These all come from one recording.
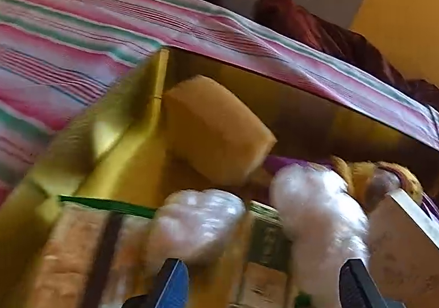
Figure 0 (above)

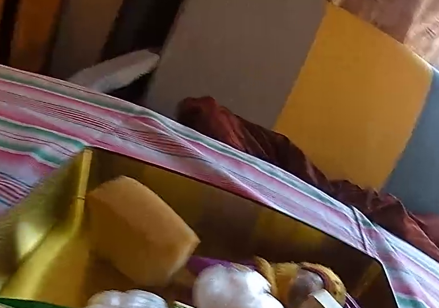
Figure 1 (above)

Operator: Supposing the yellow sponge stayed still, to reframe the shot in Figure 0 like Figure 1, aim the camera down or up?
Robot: Up
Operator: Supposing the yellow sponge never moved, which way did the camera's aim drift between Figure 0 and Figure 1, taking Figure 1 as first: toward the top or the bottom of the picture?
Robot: The bottom
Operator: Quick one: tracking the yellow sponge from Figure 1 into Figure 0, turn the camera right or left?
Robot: Right
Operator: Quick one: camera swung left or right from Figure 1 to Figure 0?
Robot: Left
